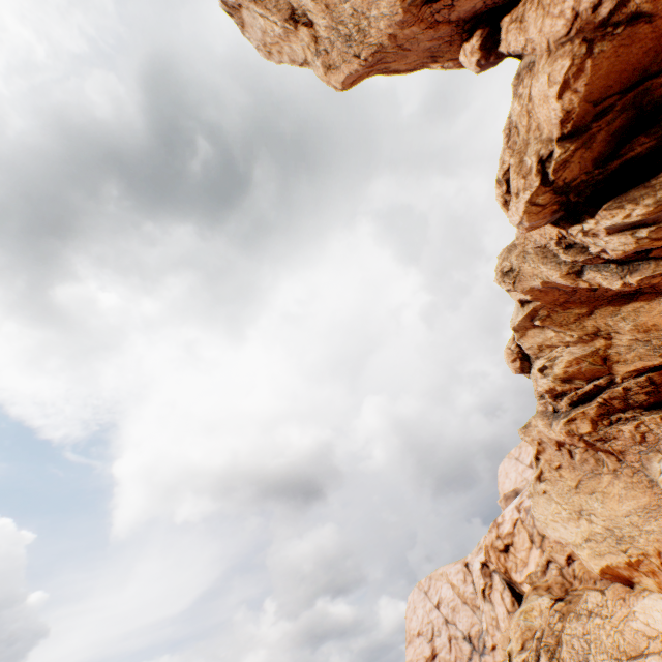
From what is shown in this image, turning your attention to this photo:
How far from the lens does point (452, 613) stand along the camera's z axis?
71.5 m

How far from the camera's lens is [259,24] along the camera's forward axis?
63.8ft

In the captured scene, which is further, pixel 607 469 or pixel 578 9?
pixel 607 469

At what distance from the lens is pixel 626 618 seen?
2889 centimetres

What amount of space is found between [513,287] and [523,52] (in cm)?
1391

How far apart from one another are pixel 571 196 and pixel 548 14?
609 cm

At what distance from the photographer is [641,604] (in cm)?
2875

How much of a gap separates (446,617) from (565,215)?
9015 cm

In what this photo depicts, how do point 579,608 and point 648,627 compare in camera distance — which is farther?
point 579,608

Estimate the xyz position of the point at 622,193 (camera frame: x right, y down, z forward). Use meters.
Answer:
(10.73, -5.05, 12.20)

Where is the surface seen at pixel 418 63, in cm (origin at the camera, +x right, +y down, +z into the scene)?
(488, -1492, 1847)

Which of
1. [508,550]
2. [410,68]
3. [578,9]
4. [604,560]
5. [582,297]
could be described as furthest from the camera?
[508,550]

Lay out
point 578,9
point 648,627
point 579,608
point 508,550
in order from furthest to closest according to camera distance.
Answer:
point 508,550
point 579,608
point 648,627
point 578,9

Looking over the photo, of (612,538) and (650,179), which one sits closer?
(650,179)

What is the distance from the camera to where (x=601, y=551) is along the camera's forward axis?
31047 mm

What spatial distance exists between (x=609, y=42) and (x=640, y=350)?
2058cm

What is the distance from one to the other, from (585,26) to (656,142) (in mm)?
4376

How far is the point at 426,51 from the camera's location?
16.8 metres

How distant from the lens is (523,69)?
48.9 feet

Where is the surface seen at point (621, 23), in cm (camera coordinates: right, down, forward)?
(801, -850, 914)

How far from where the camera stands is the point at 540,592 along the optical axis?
39.7 meters

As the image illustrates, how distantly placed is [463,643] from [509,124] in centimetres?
9085

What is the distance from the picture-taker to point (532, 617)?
3669cm
